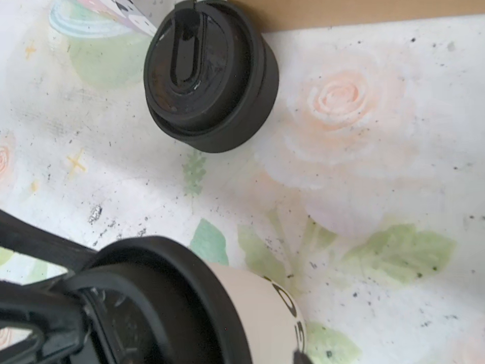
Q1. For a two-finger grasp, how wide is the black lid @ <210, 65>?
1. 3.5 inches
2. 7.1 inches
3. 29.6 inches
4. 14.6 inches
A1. 1

